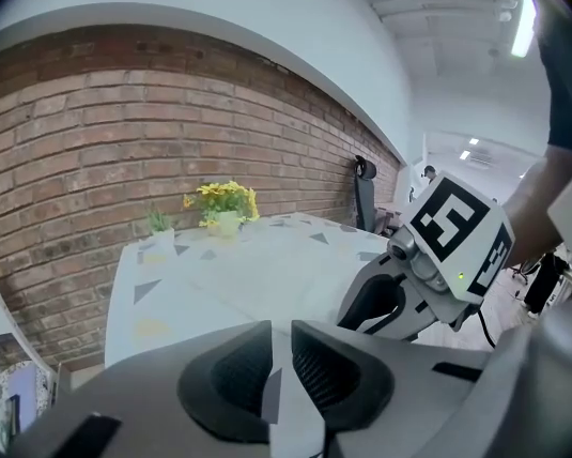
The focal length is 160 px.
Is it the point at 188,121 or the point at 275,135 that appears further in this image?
the point at 275,135

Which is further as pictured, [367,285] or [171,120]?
[171,120]

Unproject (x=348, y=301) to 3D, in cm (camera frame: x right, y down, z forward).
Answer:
(7.5, 8.6, 17.5)

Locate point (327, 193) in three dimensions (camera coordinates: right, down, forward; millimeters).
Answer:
(275, -240, 1045)

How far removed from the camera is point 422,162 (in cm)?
225.3

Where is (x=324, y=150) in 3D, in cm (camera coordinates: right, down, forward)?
(23.0, -47.6, 91.5)

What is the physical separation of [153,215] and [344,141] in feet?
3.861

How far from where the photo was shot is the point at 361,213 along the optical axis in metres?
1.045

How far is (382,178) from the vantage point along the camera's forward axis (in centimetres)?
179.0

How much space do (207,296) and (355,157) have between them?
1.370 metres

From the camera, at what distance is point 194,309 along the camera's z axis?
0.203 meters

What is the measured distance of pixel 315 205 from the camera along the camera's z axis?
3.264 feet

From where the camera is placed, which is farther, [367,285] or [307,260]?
[307,260]

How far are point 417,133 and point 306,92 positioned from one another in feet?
8.452

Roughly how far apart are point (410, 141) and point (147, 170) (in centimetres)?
299.0

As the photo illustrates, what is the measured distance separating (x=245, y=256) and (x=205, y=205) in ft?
0.671

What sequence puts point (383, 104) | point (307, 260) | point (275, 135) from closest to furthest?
point (307, 260)
point (275, 135)
point (383, 104)

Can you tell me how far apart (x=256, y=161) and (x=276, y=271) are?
1.614 feet

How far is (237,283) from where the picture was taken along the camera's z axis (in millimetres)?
276

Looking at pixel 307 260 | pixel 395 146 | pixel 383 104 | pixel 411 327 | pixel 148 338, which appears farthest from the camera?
pixel 395 146

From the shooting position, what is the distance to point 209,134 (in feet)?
1.576

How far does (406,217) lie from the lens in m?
0.130

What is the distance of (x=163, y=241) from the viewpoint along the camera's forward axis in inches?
14.62
